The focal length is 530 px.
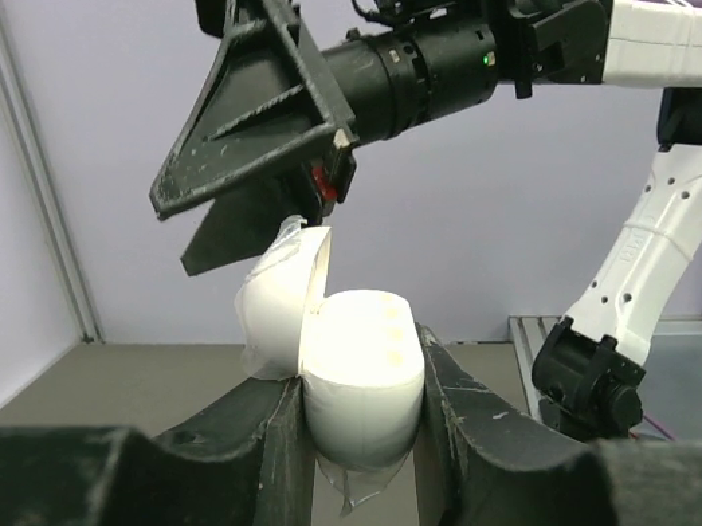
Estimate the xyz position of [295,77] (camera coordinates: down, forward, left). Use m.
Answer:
(-0.081, 0.229, 0.024)

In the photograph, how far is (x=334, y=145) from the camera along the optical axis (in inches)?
9.55

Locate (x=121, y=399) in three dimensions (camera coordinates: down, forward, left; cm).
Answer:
(18.7, 72.0, 31.5)

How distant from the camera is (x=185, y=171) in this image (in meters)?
0.22

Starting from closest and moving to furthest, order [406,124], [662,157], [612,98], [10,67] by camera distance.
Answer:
[406,124], [662,157], [612,98], [10,67]

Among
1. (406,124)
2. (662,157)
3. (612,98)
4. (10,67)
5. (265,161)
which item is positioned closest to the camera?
(265,161)

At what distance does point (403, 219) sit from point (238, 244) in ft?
1.61

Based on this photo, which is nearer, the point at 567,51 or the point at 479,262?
the point at 567,51

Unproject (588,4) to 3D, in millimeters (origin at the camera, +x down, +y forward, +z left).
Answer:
(-147, 295, -135)

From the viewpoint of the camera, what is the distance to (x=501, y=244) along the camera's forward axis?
775 millimetres

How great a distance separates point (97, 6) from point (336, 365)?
817 mm

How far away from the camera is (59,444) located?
0.111ft

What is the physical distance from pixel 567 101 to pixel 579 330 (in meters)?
0.36

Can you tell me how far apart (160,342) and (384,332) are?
2.957 ft

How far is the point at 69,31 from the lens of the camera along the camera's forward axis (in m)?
0.75

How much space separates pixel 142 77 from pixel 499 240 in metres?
0.57

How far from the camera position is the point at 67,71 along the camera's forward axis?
777mm

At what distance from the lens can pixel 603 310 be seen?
1.497 feet

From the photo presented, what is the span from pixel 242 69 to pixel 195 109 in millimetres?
29

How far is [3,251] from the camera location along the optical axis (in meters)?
0.78

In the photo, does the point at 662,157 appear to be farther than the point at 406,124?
Yes

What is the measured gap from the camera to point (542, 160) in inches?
28.37

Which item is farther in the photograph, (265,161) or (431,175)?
(431,175)
